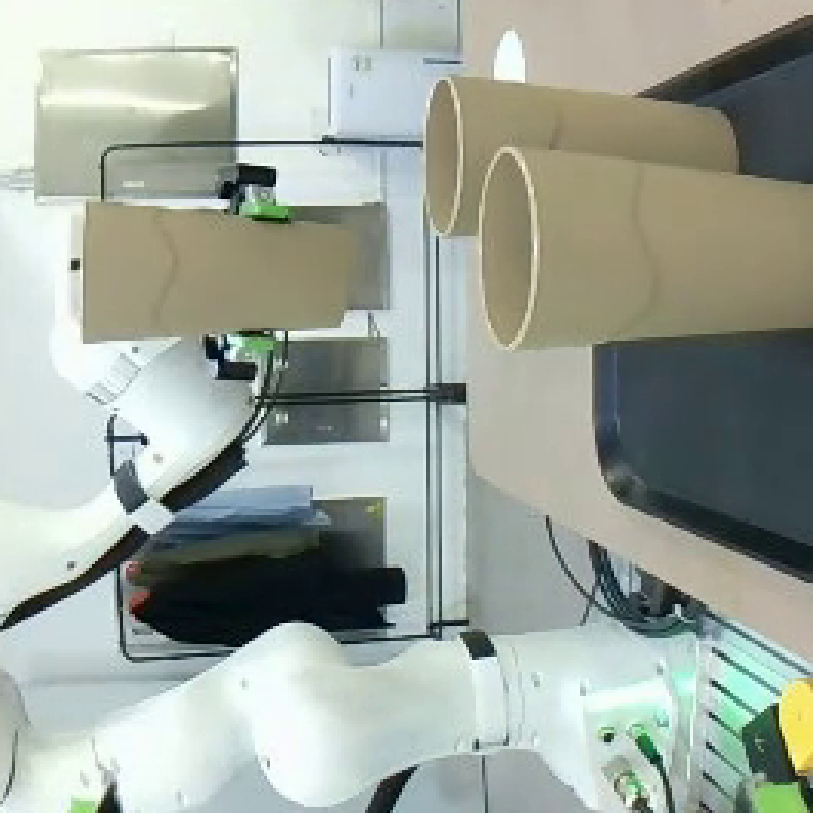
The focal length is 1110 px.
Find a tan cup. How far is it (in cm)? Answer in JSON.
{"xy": [602, 246], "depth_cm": 42.5}
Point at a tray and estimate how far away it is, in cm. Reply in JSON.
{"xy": [753, 437], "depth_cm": 57.2}
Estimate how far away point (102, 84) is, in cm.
400.6
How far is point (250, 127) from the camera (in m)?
4.118
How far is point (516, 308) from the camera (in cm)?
48.7
